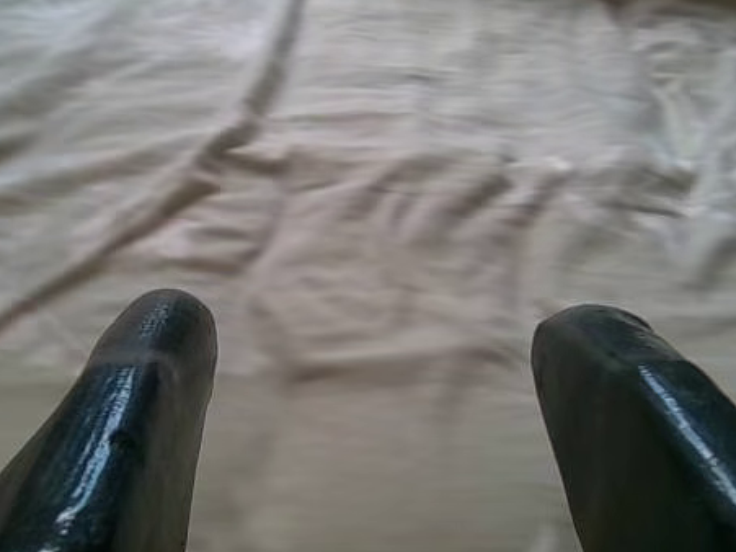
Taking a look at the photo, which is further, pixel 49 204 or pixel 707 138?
pixel 707 138

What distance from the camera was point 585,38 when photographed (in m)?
0.549

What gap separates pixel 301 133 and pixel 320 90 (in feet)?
0.175

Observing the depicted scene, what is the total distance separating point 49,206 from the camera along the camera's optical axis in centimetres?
34.6

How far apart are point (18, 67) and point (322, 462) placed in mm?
340

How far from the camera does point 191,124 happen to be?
406 millimetres

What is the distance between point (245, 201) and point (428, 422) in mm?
164

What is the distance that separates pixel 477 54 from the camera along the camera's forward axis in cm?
51.1

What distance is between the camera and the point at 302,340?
0.310 metres

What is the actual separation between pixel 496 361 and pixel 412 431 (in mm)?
58

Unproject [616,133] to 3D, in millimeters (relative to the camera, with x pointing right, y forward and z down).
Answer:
(166, 453, -96)

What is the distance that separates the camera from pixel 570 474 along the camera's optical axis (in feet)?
0.309

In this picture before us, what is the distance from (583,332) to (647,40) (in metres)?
0.550

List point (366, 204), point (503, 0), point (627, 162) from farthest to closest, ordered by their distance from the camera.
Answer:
1. point (503, 0)
2. point (627, 162)
3. point (366, 204)

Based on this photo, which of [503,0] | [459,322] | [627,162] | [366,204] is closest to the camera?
[459,322]

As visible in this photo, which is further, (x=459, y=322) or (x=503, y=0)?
(x=503, y=0)

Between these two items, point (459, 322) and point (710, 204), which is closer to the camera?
point (459, 322)

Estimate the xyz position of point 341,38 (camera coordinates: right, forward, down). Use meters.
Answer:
(-0.021, 0.504, -0.180)

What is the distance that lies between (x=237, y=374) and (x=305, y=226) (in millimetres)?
101

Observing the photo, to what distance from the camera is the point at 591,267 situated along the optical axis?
36.4 centimetres

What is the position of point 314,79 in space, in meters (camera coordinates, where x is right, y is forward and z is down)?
(-0.038, 0.460, -0.137)

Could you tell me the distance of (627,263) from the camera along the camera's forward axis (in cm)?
36.8

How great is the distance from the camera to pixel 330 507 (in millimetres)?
259
